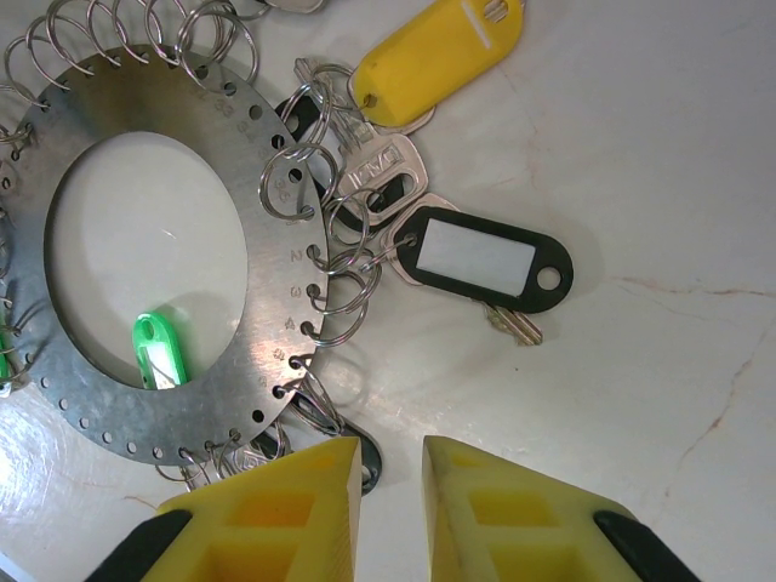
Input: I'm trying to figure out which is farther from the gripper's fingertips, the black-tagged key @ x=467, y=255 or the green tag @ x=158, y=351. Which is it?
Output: the green tag
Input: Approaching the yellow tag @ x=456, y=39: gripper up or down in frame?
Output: up
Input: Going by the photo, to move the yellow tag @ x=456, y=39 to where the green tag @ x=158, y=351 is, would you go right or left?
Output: left
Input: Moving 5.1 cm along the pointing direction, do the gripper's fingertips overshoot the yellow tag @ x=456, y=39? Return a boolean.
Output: false
